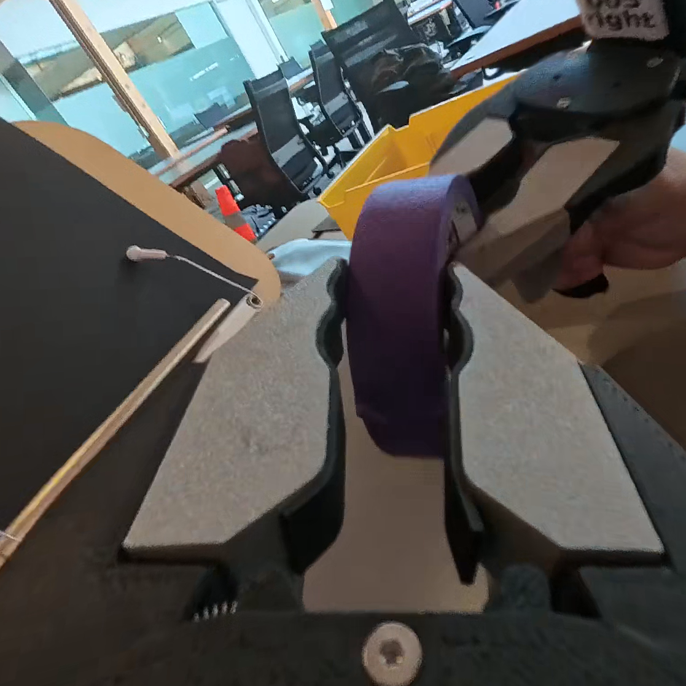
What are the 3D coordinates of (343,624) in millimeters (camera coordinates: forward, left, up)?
(54, -1, -29)

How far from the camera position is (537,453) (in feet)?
0.245

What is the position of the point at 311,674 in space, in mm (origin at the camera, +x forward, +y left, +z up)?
(51, 3, -32)

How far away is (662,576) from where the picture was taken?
58 mm

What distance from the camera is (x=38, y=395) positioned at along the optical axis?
0.290m

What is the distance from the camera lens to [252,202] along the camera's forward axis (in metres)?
2.991

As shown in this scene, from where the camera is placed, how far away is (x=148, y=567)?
67mm

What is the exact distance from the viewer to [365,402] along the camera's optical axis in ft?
0.460

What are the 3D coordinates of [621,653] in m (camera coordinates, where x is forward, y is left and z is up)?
(0.049, -0.029, -0.031)

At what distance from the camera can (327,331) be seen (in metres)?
0.105

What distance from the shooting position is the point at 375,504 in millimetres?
286

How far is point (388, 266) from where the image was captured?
12.9 centimetres
